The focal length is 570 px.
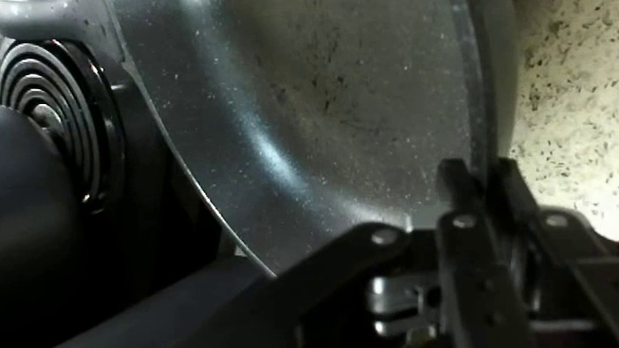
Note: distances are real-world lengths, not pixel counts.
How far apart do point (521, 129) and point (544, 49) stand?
0.144ft

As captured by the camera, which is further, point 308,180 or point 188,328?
point 188,328

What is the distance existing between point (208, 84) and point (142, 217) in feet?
0.644

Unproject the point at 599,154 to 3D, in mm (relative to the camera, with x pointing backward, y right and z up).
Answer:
(-275, 146, 10)

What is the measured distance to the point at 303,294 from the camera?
104mm

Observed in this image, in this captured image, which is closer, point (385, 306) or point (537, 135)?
point (385, 306)

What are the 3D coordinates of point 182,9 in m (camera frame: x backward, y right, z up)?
(-0.263, -0.056, 0.074)

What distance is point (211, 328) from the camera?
0.321ft

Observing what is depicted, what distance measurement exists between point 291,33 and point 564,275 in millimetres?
165

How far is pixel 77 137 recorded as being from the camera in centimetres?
45.3

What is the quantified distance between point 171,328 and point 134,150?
13.8 cm

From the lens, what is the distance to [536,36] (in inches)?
10.95

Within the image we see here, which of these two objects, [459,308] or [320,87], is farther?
[320,87]

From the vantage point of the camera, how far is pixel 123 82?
0.423 metres

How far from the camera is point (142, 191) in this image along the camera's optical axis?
0.434m

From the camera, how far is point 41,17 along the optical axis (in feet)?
1.508

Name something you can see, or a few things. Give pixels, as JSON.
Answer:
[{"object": "pan", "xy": [343, 5]}]

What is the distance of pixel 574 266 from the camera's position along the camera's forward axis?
0.343 ft
